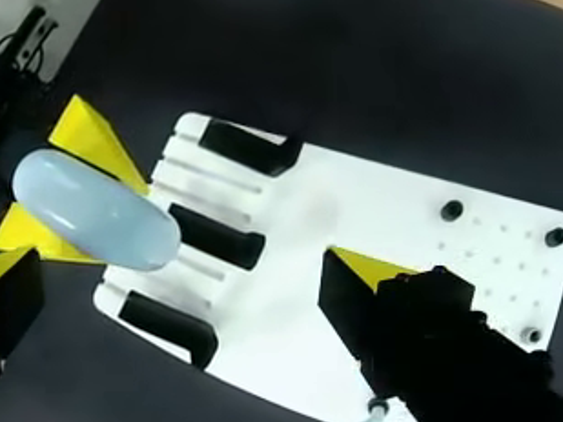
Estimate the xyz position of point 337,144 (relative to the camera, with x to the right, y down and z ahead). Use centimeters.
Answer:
(3.8, -4.2, 25.2)

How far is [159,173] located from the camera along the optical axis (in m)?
0.26

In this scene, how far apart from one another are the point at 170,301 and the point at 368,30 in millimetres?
241

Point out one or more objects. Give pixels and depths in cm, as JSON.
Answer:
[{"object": "case", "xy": [95, 210], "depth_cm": 9.9}]

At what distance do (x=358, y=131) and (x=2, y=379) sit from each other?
339 mm

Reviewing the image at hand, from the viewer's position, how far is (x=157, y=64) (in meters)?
0.29

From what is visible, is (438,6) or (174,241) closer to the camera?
(174,241)

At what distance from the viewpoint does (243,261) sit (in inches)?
8.11

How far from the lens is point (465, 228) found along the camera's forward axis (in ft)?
0.73

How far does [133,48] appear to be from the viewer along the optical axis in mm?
303

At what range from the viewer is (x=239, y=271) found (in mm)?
237

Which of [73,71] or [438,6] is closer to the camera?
[438,6]

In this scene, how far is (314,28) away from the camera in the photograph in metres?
0.28

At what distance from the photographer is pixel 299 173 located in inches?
9.70

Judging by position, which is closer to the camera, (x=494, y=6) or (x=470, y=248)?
(x=470, y=248)

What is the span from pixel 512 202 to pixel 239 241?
0.18m

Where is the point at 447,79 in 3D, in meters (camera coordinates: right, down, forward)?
(0.123, -0.086, 0.249)

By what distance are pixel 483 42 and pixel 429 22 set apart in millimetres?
48
